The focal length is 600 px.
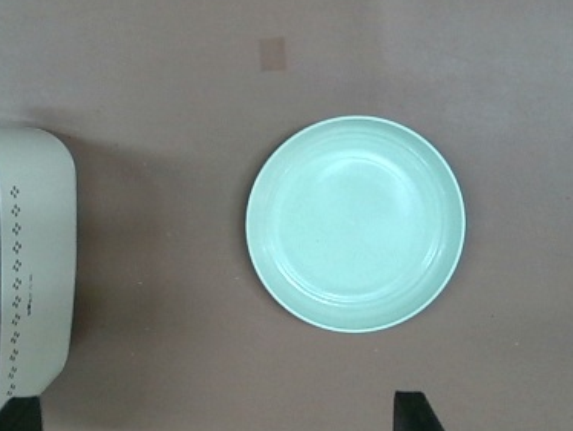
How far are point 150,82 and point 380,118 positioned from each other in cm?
21.5

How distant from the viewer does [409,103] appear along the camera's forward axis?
0.556m

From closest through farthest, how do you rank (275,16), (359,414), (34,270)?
(34,270), (275,16), (359,414)

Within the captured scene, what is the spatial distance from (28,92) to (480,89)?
42.4 cm

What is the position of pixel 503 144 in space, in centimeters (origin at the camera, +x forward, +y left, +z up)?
(56.4, -20.3, 6.7)

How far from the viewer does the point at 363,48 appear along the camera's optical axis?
54.8cm

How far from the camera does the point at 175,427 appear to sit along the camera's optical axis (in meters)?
0.587

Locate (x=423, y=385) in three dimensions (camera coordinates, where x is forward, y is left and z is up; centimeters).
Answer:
(59.0, -13.2, -16.4)

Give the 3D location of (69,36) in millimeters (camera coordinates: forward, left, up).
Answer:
(537, 203, 168)

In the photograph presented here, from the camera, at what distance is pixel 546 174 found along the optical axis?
0.569m

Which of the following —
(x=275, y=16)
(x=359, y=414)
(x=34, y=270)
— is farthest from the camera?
(x=359, y=414)

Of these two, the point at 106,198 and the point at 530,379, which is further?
the point at 530,379

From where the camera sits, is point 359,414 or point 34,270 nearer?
point 34,270

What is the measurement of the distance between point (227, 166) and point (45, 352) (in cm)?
22.5

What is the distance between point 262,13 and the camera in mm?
541

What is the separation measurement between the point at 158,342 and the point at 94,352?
6.4 centimetres

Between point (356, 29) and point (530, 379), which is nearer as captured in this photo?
point (356, 29)

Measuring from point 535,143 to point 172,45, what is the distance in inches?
13.89

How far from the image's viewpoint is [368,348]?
58.4 cm

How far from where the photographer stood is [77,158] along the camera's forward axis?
0.551 m

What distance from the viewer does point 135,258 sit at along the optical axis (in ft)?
1.853

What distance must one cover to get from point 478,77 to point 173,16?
0.951 feet

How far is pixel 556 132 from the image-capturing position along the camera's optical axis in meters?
0.565
